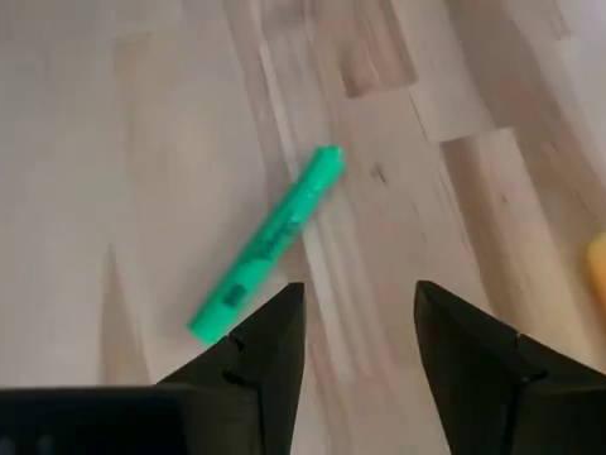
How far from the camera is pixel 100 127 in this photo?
243 mm

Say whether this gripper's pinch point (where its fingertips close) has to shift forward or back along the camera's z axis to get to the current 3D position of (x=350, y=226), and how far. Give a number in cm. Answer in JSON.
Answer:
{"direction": "forward", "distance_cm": 11.3}

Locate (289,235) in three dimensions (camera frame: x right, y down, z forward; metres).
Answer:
(-0.006, 0.004, 0.210)

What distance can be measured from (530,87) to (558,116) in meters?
0.02

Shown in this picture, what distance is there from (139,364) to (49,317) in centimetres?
5.5

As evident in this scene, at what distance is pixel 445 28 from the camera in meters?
0.24

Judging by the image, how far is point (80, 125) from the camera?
0.24 meters

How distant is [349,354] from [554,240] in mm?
125

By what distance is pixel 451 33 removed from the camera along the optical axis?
0.24 m

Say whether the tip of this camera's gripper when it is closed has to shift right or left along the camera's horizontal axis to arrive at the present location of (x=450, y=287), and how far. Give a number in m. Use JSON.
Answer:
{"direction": "right", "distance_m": 0.062}

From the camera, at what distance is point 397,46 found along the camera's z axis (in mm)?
243

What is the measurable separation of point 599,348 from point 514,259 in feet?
0.20

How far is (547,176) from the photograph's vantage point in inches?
8.69

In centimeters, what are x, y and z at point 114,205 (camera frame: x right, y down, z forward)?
(-10.4, -1.2, 23.1)

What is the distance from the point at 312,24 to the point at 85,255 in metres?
0.19

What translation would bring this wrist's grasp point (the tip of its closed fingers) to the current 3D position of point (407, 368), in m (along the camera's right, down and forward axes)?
(0.038, 0.052, 0.096)

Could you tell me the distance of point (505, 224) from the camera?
217 millimetres

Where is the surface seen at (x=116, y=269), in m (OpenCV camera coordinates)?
(-0.100, 0.023, 0.223)

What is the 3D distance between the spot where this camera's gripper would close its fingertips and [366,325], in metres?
0.11

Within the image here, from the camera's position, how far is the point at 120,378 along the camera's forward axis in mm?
211

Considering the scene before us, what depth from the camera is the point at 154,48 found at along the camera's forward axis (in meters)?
0.25

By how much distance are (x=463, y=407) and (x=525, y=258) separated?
16.3cm
